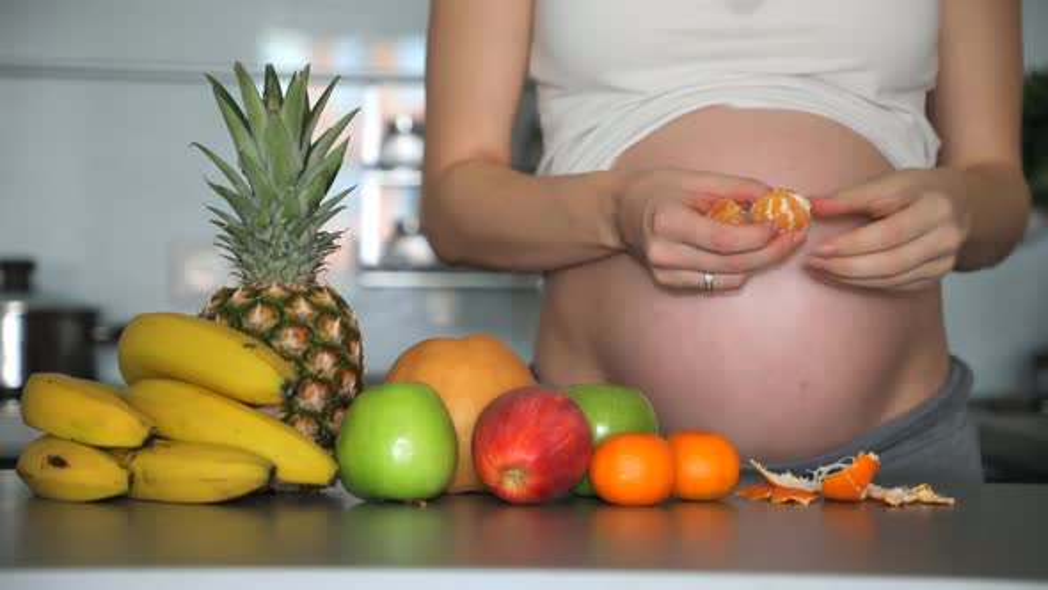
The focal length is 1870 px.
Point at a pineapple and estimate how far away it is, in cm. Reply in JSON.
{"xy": [286, 246], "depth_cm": 135.3}
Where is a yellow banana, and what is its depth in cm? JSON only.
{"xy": [231, 429], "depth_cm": 117.5}
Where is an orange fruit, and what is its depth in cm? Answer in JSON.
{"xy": [462, 386], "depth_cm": 124.4}
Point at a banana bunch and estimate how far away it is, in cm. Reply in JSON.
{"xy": [169, 420], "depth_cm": 119.2}
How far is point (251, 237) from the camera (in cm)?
135.2
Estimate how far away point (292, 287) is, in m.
1.33
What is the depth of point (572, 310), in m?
1.54
